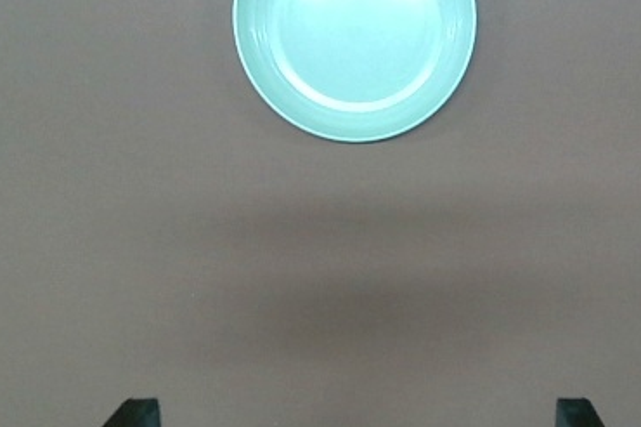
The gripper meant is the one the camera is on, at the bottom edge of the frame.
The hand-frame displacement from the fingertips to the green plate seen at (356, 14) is 2.9cm to the left, 14.8cm up and 41.2cm forward.
